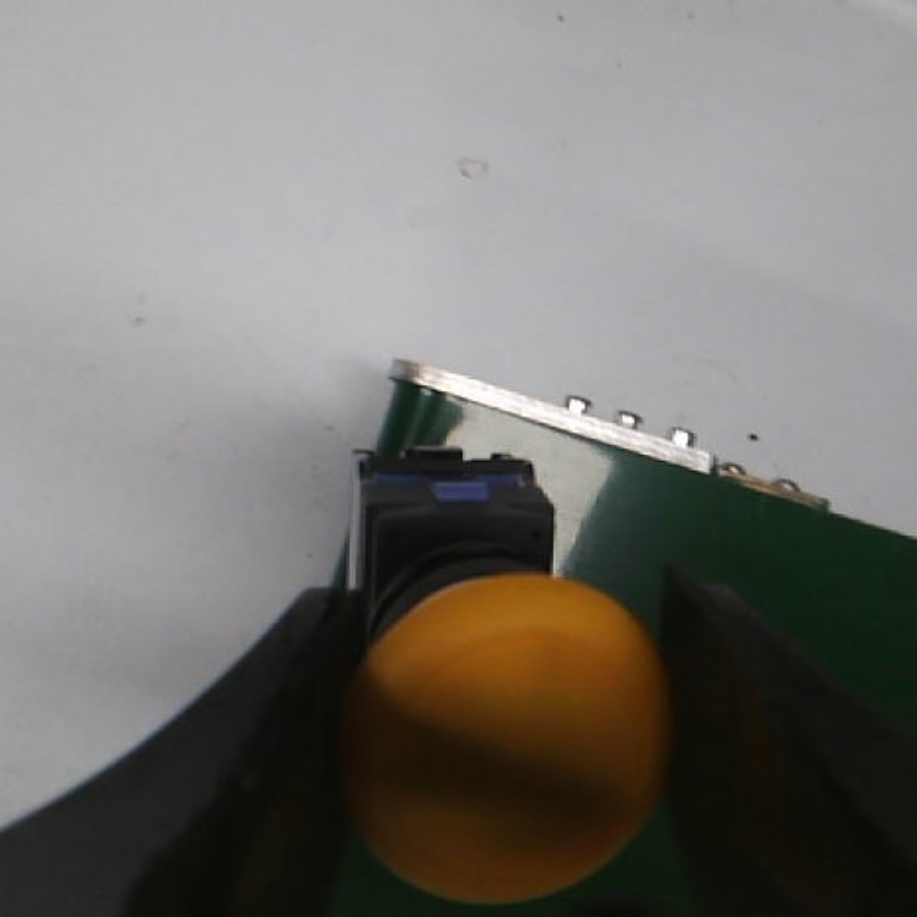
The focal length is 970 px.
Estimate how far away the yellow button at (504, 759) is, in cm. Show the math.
Actual size: about 3.6 cm
Edge pixels: (504, 576), (504, 902)
Size in pixels = 902 - 576 = 326 px
Depth = focal length * actual size / size in pixels = 970 * 3.6 / 326 = 10.7 cm
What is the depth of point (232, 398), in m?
0.284
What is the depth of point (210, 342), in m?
0.283
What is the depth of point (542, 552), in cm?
14.8
